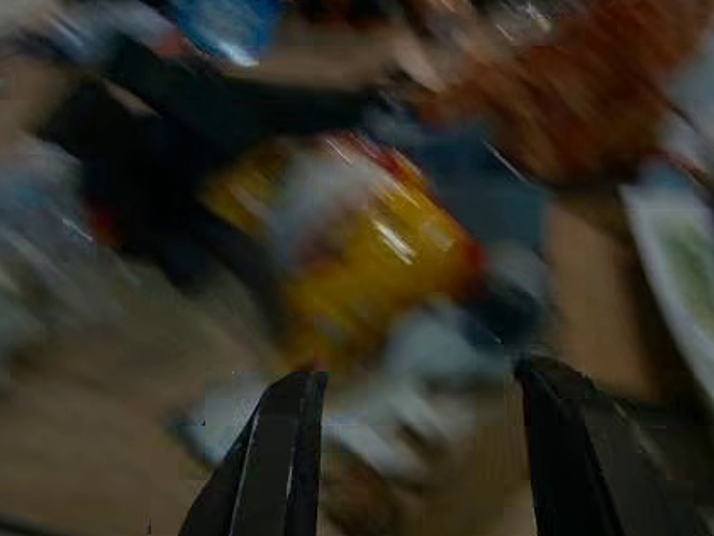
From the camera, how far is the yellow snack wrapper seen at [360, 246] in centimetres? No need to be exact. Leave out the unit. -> 23
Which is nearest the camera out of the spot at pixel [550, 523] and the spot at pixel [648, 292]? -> spot at pixel [550, 523]
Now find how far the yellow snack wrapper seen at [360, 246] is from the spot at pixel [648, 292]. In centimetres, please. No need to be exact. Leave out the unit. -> 12
